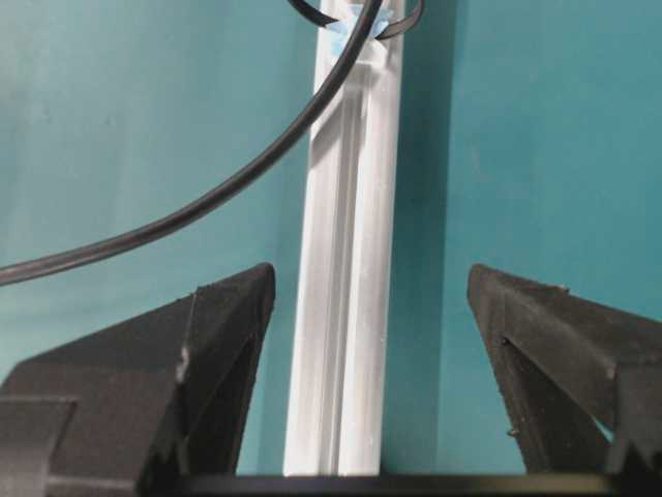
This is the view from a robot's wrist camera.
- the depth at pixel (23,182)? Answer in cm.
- 25.2 cm
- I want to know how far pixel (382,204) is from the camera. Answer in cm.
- 22.2 cm
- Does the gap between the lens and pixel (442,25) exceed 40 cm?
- No
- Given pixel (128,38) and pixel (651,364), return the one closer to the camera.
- Pixel (651,364)
